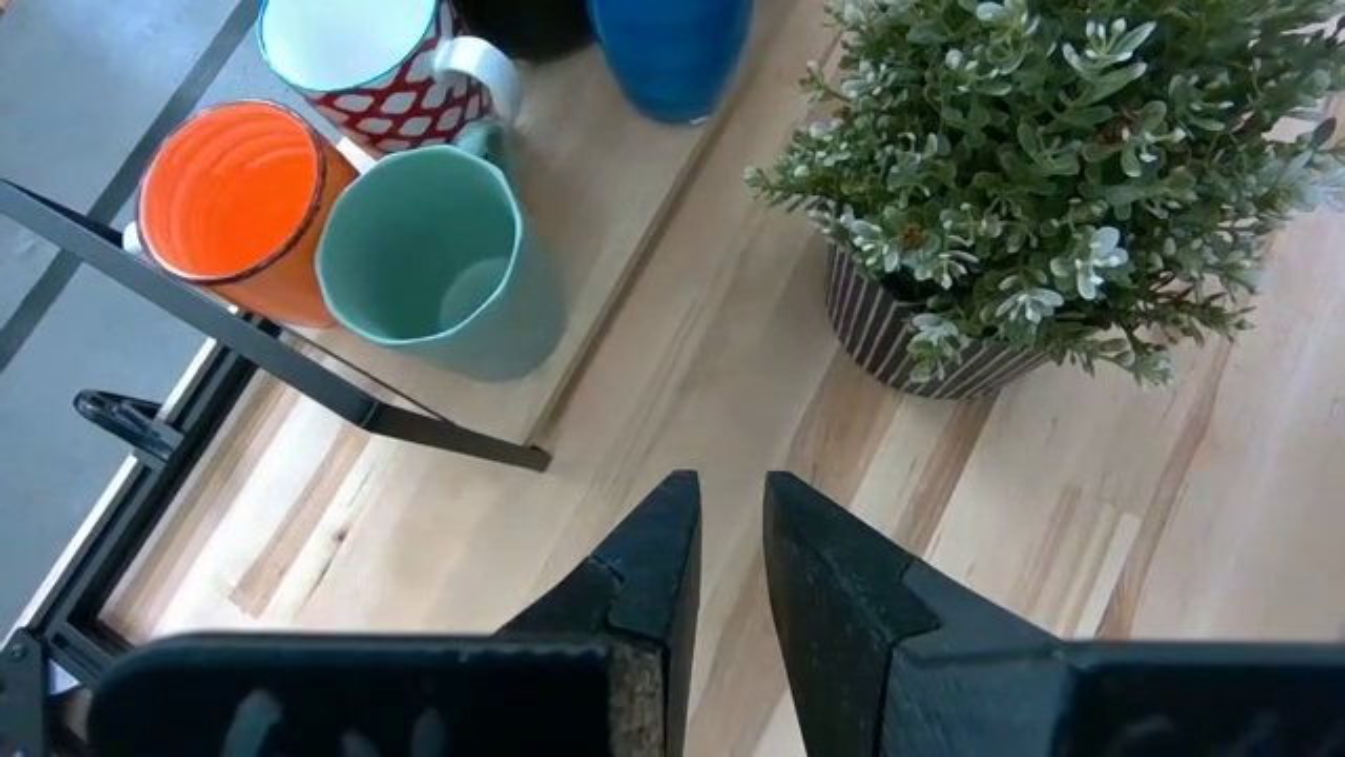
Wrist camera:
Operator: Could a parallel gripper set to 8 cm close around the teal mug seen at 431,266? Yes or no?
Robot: No.
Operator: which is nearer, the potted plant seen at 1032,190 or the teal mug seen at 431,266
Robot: The potted plant.
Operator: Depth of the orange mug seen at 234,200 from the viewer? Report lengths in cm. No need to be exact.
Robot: About 31 cm.
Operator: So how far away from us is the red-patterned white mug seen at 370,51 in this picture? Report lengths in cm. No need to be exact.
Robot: About 29 cm.
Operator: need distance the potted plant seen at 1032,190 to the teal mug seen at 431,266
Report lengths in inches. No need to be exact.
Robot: About 11 in.
